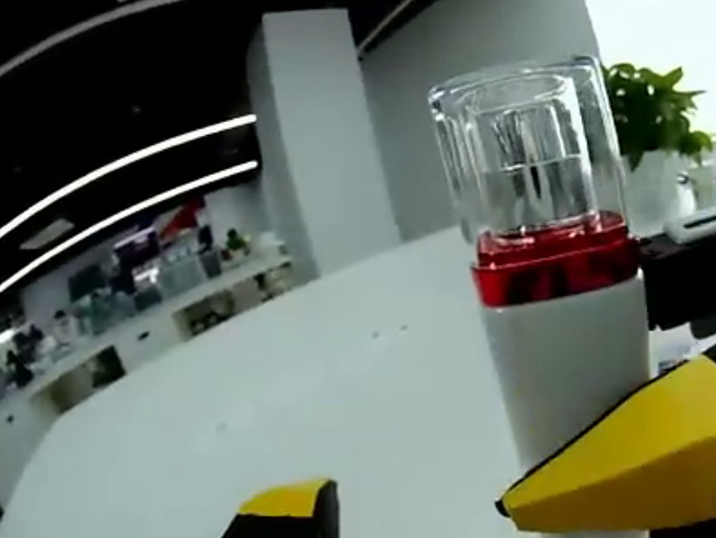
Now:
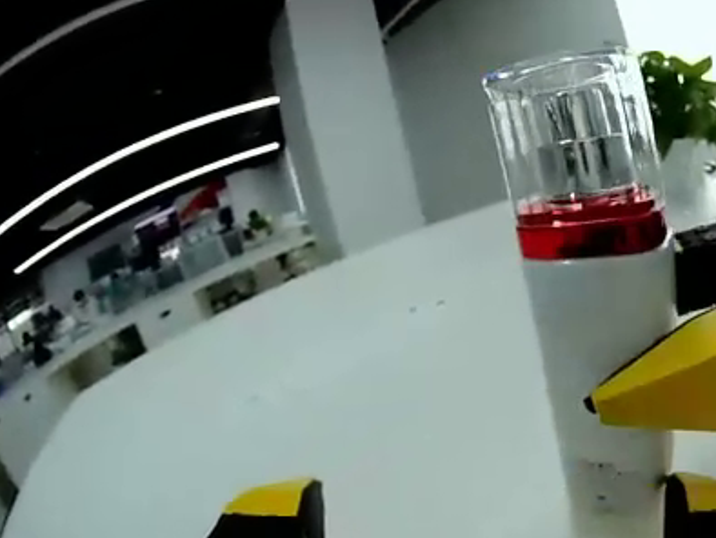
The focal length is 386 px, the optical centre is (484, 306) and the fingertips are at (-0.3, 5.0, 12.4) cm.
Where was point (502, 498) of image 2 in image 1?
[466, 530]
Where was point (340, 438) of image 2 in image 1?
[313, 462]
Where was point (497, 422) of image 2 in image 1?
[459, 451]
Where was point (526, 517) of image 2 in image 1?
out of view
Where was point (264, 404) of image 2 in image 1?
[235, 429]
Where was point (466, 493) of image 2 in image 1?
[428, 523]
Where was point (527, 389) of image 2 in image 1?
[490, 417]
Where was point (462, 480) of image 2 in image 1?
[425, 510]
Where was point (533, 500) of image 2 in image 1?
[497, 533]
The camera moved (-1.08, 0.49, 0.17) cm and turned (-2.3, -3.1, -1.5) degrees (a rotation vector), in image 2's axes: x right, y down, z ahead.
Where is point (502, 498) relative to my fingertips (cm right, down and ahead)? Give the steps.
Match in image 1: (466, 530)
Lens distortion: too large to triangulate
Depth by eye ≈ 16.5 cm
Right of the camera ≈ 0.9 cm
Down from the camera ≈ 9.0 cm
From the fingertips = (right, down, depth) − fingertips = (0.9, 9.0, 16.5) − (-0.3, 5.0, 12.4) = (1.2, 4.0, 4.1) cm
If I closed now, would that point be between the fingertips? no
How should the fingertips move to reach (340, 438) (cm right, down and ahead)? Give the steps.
Match in image 1: (313, 462)
Lens distortion: too large to triangulate
Depth by eye ≈ 23.4 cm
Right of the camera ≈ -9.6 cm
Down from the camera ≈ 8.8 cm
From the fingertips = (right, down, depth) − fingertips = (-9.6, 8.8, 23.4) − (-0.3, 5.0, 12.4) = (-9.3, 3.8, 11.0) cm
If I closed now, would that point be between the fingertips? no
